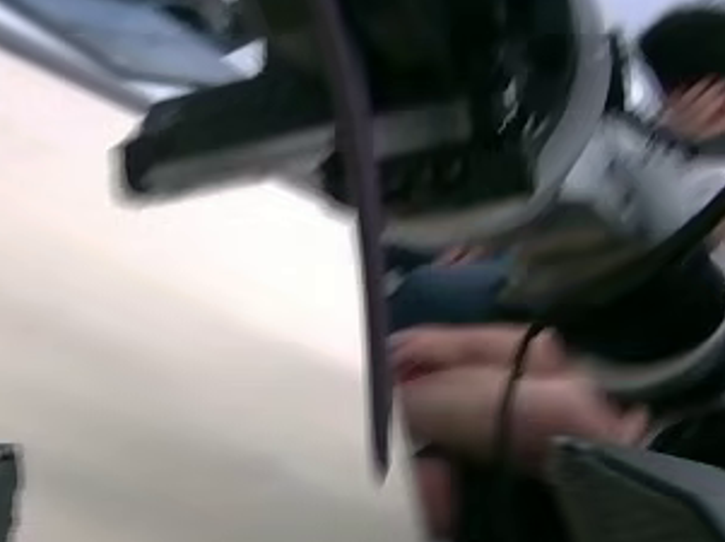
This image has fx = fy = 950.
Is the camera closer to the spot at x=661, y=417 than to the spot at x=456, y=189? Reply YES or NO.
NO

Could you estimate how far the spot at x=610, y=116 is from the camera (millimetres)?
281

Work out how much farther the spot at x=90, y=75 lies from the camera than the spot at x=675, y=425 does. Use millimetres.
408

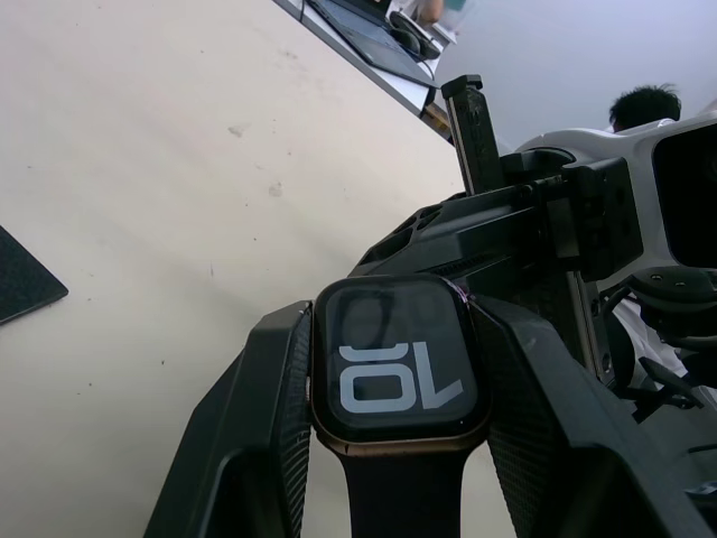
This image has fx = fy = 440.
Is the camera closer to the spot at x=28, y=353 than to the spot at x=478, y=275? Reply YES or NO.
NO

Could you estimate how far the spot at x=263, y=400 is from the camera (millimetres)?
64

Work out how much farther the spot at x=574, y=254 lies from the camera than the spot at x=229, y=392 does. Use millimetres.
66

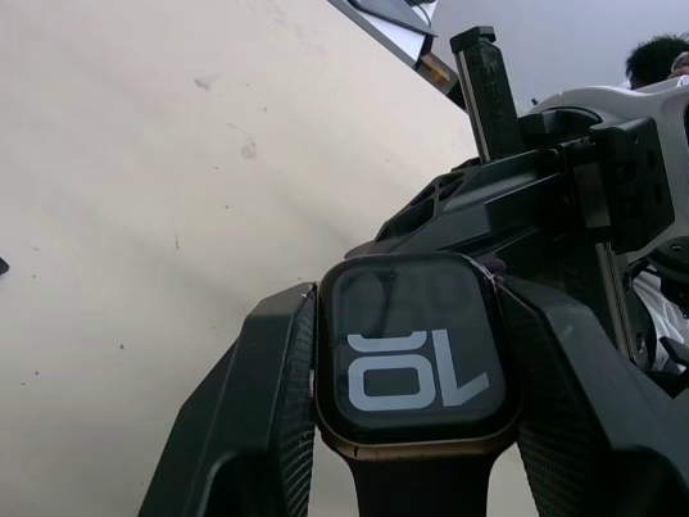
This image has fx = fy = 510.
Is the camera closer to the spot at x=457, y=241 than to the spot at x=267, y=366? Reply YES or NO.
NO

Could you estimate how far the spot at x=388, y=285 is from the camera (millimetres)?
97

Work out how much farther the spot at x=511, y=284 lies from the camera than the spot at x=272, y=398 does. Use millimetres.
29

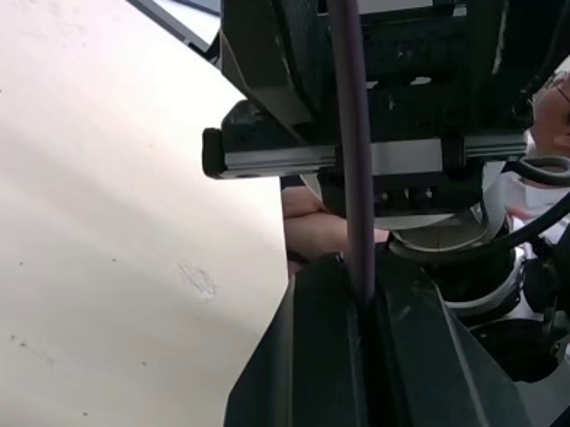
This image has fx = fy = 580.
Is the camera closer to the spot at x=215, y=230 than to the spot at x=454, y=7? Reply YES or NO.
NO

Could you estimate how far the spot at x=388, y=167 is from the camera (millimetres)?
127

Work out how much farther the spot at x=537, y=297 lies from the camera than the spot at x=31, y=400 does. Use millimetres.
119

